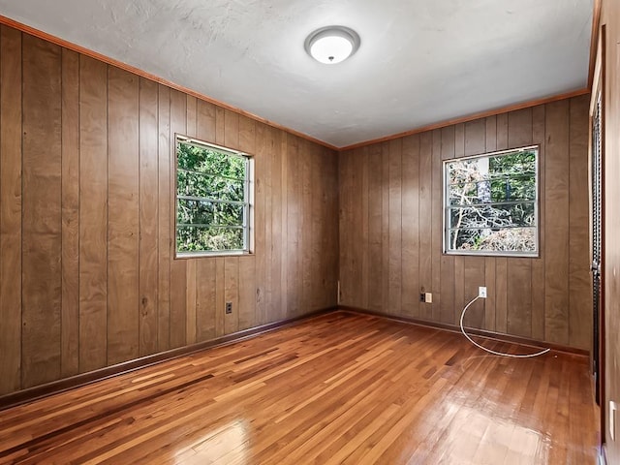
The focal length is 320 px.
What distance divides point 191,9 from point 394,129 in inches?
108

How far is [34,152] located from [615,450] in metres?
3.50

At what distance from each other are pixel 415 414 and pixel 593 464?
84 cm

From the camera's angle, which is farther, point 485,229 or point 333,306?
point 333,306

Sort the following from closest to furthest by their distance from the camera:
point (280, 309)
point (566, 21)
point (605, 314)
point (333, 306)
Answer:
point (605, 314) < point (566, 21) < point (280, 309) < point (333, 306)

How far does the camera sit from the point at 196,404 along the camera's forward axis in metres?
2.09

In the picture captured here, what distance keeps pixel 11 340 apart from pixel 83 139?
4.77 ft

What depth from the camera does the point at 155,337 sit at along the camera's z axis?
9.08 feet

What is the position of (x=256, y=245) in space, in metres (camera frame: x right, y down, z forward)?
(-0.62, 0.15, 3.65)

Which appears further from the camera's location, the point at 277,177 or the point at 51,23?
the point at 277,177

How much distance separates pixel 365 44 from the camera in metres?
2.24

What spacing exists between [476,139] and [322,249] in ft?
7.75

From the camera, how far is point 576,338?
2961 millimetres

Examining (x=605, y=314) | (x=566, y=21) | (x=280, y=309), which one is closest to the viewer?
(x=605, y=314)

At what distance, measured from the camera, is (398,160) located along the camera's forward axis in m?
4.19

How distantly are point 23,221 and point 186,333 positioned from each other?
5.08ft

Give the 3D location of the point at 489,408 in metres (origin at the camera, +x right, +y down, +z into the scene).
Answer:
(1.17, 1.14, 2.05)

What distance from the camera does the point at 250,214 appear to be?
363cm

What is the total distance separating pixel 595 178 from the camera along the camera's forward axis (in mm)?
2355

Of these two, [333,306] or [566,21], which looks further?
[333,306]

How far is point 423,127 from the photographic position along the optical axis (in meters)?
3.90

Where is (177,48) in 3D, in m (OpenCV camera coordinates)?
(-0.97, -1.35, 2.32)

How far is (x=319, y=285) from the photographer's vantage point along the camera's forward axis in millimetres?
4508
